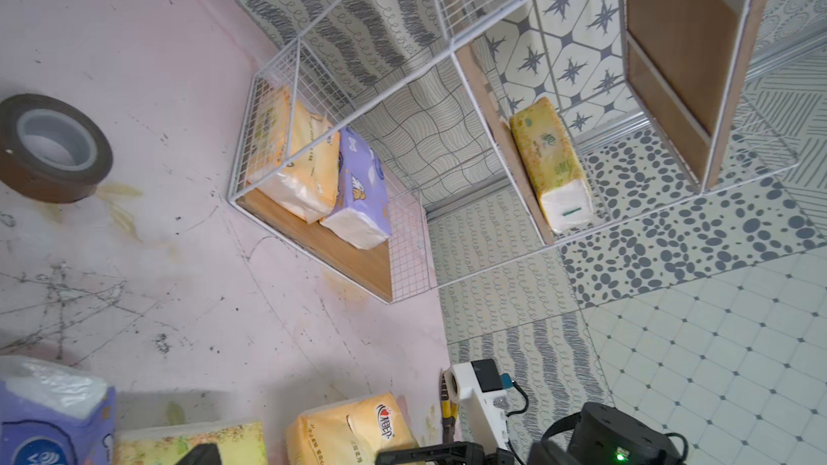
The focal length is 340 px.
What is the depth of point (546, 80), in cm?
64.1
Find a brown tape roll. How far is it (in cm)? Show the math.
Position in the image: (45, 147)
Opposite edges: (24, 195), (69, 105)
Apparent size = √((69 - 24)² + (195 - 105)²) = 101 px
Real size ≈ 6.1 cm
Depth = focal length × real size / apparent size = 340 × 6.1 / 101 = 20.5 cm
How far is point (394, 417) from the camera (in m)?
0.313
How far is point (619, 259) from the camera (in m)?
0.663
